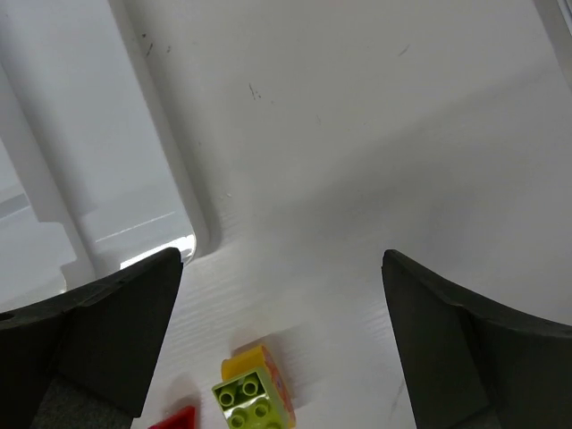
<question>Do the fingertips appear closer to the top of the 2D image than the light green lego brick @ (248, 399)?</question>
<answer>yes</answer>
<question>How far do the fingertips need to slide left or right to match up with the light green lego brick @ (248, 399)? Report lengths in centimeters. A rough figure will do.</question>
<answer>2 to the left</answer>
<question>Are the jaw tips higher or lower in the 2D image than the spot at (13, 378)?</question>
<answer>higher</answer>
